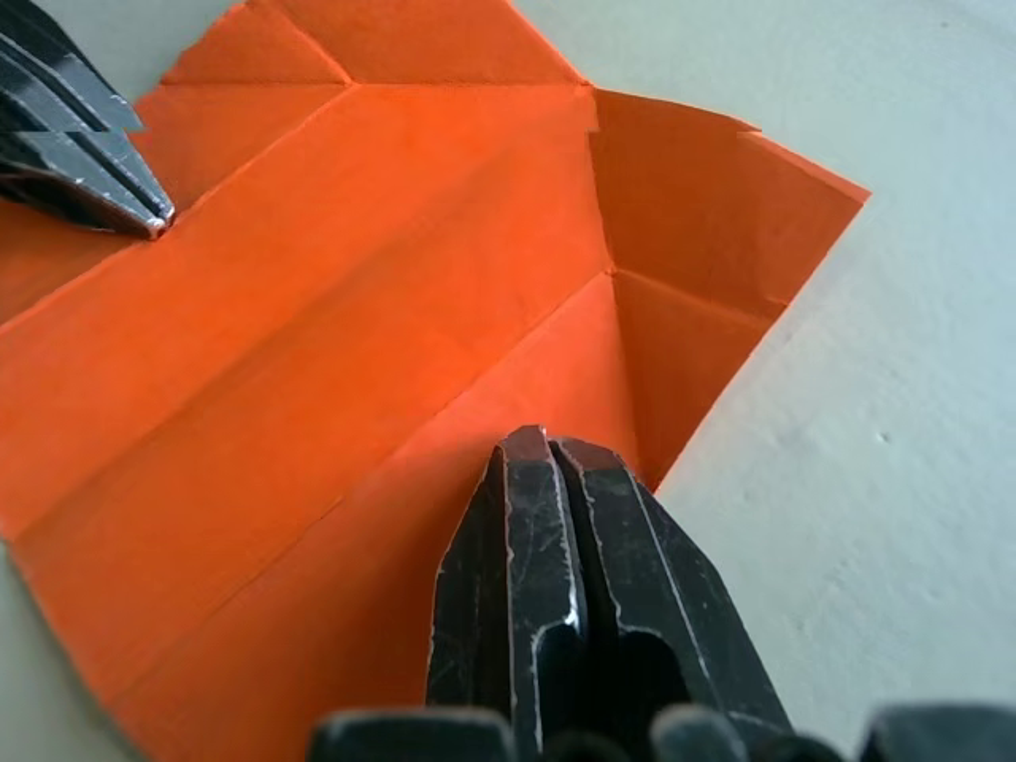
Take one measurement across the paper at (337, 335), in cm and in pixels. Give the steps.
Physical size ≈ 14.2 cm
Edges: (42, 605), (605, 92)
Size in pixels = √((605 − 42)² + (605 − 92)²) = 762 px
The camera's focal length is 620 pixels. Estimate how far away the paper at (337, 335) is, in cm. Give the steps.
Distance = focal length × physical size ÷ size in pixels = 620 × 14.2 ÷ 762 = 11.6 cm
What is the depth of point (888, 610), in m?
0.090
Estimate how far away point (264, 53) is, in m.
0.151
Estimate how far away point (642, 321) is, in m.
0.114
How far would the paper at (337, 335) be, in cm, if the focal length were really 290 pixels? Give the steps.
Distance = focal length × physical size ÷ size in pixels = 290 × 14.2 ÷ 762 = 5.4 cm
